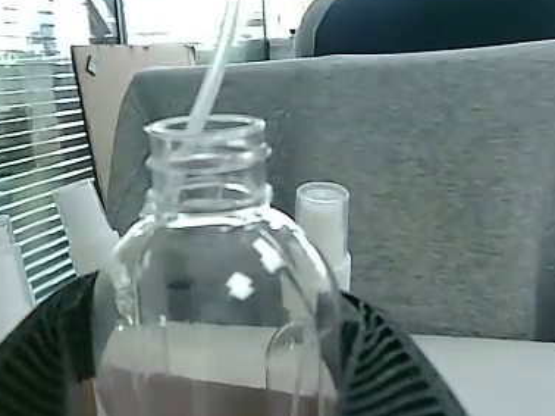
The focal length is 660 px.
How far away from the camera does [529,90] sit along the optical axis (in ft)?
1.601

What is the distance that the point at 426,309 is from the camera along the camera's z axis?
547 millimetres

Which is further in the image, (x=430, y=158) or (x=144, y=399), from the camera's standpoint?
(x=430, y=158)

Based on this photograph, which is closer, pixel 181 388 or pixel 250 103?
pixel 181 388

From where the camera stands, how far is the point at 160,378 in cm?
11.4

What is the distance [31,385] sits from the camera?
10.1 cm

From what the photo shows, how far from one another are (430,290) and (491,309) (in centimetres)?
4.6

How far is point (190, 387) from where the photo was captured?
11.4 centimetres

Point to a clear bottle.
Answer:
(213, 338)

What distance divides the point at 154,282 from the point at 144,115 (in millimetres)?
512

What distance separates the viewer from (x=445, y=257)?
21.00 inches

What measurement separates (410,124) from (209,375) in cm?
42.5

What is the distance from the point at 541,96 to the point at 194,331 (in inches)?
17.19

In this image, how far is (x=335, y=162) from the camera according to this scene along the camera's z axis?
0.538 meters

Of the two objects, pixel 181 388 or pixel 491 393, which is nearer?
pixel 181 388

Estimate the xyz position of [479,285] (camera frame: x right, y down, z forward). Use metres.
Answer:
(0.156, 0.060, 0.532)

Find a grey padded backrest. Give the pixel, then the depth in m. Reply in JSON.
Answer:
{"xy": [507, 175], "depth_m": 0.507}

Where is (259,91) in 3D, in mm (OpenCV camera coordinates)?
(-15, -95, 542)

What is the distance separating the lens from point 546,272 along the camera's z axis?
20.95 inches
